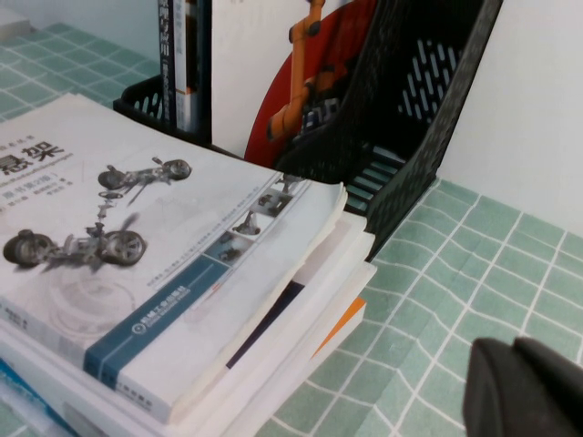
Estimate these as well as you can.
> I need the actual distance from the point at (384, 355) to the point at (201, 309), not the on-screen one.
About 17.8 cm.
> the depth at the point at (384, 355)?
About 42.4 cm.
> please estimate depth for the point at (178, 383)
About 27.1 cm.
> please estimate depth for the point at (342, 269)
About 37.1 cm.
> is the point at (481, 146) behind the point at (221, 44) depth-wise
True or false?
True.
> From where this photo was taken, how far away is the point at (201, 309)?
About 30.6 cm.
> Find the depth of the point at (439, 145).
About 58.7 cm.
